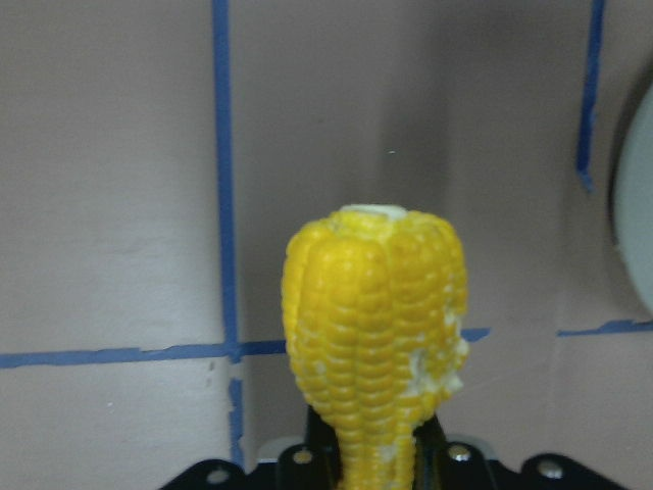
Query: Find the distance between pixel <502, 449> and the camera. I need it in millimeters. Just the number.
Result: 369
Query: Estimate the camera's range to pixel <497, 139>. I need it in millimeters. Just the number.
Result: 323
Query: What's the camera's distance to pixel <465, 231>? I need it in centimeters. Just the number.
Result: 33.3
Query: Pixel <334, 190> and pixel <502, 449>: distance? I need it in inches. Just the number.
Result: 9.5
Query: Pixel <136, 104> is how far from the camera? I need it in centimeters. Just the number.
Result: 29.9
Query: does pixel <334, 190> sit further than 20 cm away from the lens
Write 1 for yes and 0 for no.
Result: 1
